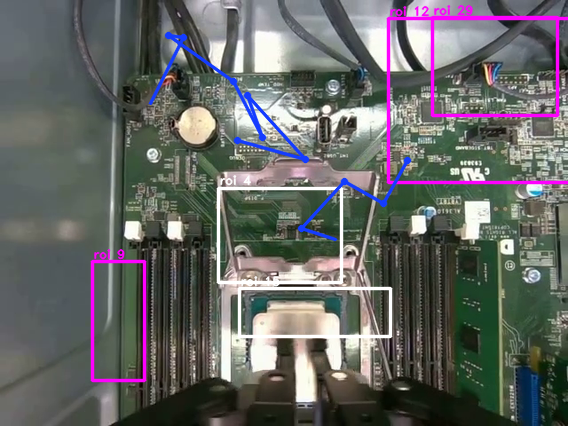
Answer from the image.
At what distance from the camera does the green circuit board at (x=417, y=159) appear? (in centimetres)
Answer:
Around 18.3 centimetres
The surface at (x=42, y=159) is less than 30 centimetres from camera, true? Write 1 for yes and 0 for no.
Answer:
1
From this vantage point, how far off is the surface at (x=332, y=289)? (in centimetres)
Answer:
Around 17.5 centimetres
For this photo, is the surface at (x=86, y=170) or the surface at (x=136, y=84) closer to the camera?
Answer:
The surface at (x=86, y=170)
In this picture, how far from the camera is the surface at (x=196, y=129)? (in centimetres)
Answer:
Around 18.0 centimetres
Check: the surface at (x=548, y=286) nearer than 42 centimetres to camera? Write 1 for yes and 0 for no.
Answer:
1
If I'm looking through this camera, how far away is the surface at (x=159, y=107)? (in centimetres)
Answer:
Around 18.7 centimetres
